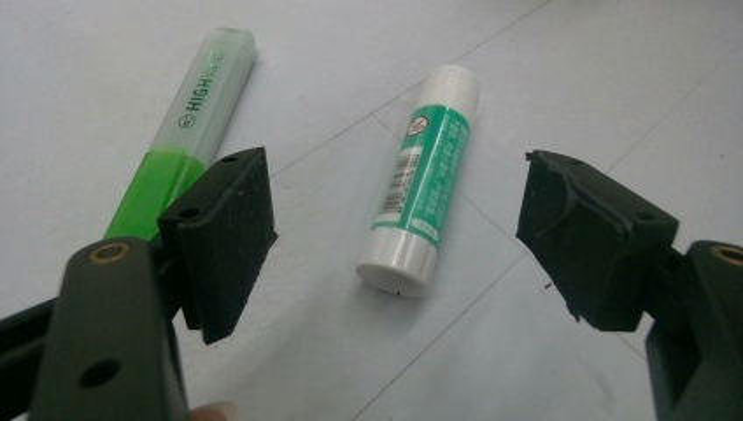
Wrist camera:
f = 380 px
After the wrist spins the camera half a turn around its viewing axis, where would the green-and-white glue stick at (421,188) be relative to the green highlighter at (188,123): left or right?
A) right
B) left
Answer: B
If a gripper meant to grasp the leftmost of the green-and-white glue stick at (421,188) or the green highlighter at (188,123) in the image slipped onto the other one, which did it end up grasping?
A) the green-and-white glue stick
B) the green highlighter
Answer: A
